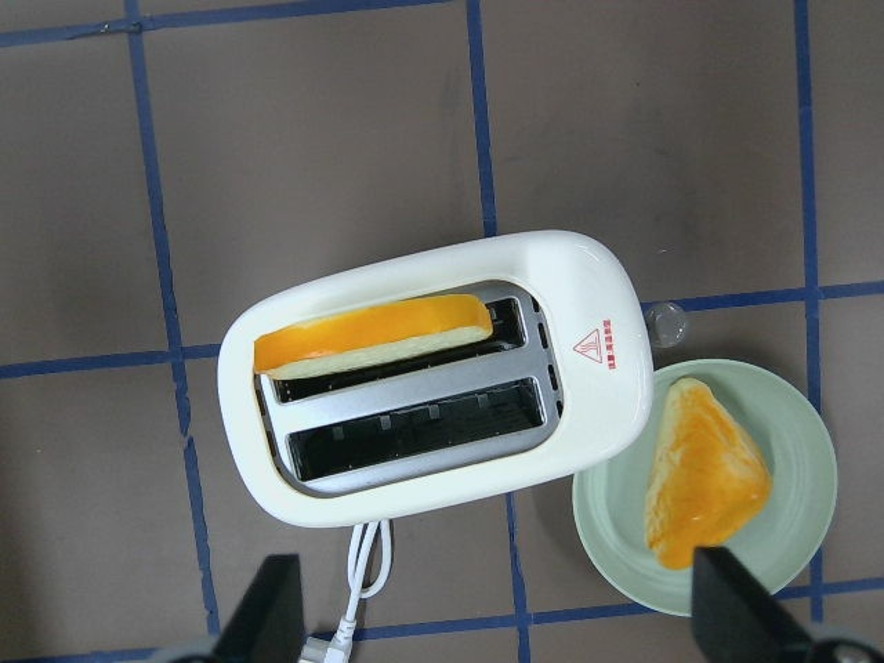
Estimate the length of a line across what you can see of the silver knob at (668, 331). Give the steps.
True size ≈ 2.4 cm
Endpoints: (664, 303), (671, 347)
Size in the image = √((671 − 664)² + (347 − 303)²) = 45 px
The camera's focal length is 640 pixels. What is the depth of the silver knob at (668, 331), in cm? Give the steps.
Depth = focal length × true size ÷ size in the image = 640 × 2.4 ÷ 45 = 34.1 cm
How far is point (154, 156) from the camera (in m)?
0.464
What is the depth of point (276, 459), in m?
0.324
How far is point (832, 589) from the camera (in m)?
0.511
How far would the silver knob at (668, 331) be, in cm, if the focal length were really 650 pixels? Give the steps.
Depth = focal length × true size ÷ size in the image = 650 × 2.4 ÷ 45 = 34.7 cm
